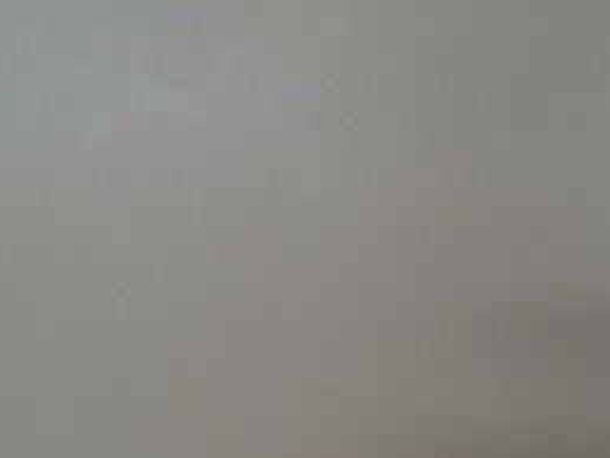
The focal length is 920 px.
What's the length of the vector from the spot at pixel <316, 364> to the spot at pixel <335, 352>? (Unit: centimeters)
1.6 centimeters.
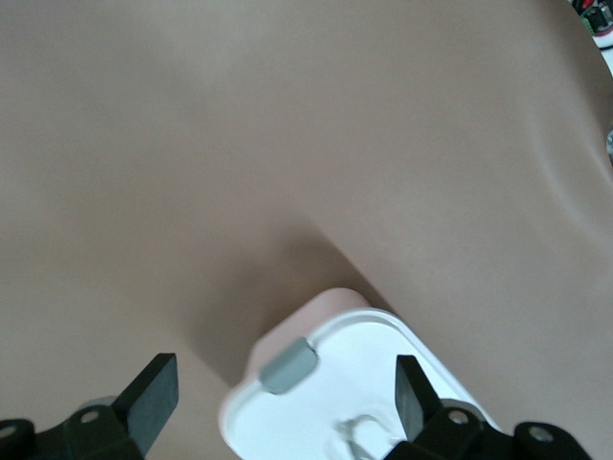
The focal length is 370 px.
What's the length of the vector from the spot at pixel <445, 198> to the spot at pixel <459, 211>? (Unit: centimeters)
2.7 centimeters.
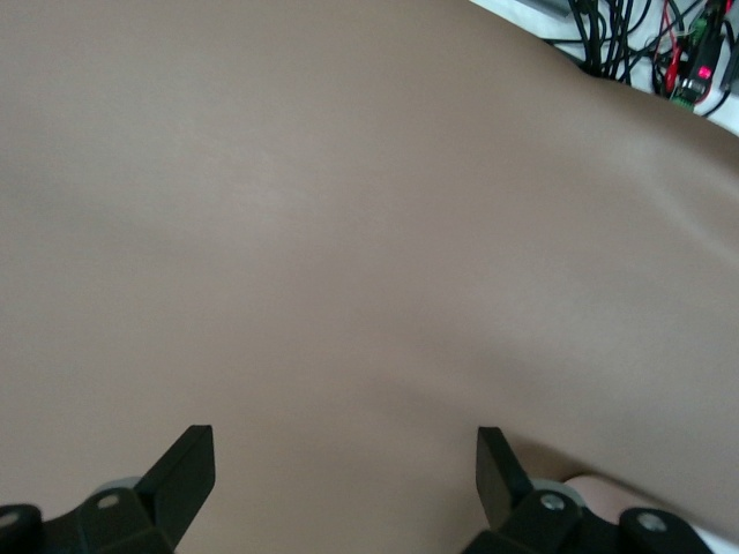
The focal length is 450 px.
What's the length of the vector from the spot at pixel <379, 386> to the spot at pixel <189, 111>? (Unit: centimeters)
37.6 centimeters.
